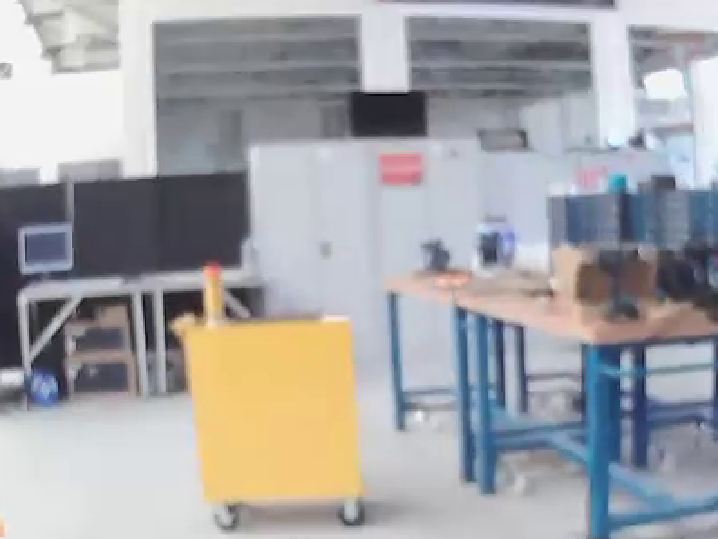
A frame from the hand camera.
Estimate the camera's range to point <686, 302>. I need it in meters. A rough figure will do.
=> 3.41 m
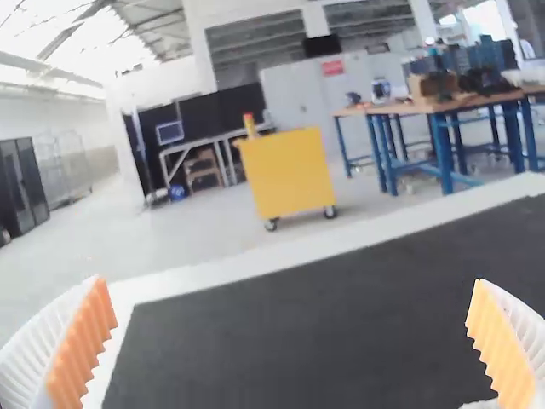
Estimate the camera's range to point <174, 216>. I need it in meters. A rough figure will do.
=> 5.97 m
